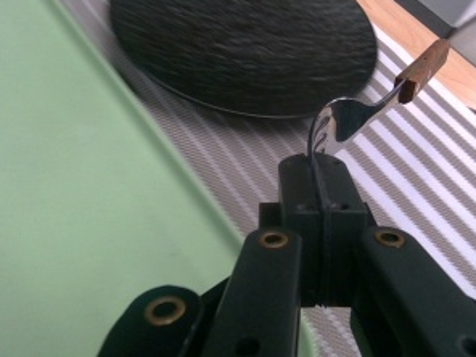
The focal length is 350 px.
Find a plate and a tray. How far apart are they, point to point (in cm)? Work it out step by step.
Plate: pixel (243, 39), depth ~ 27.5 cm
Tray: pixel (34, 171), depth ~ 18.8 cm
Offset across the image ~ 14.7 cm
Depth offset = 27.5 - 18.8 = 8.7 cm
Straight-line distance = sqrt(offset across the image**2 + depth offset**2) = sqrt(14.7**2 + 8.7**2) = 17.1 cm
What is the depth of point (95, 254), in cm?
17.3
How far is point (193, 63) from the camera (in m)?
0.24
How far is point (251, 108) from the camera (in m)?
0.22
